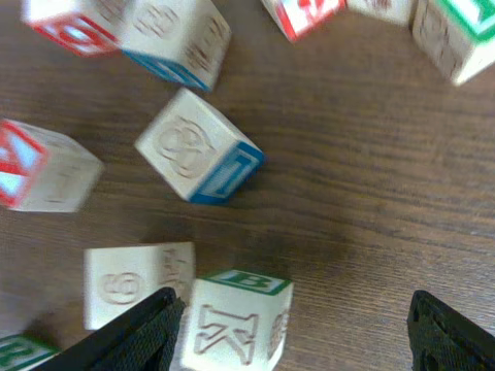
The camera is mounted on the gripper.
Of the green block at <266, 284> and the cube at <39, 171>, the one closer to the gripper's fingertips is the green block.
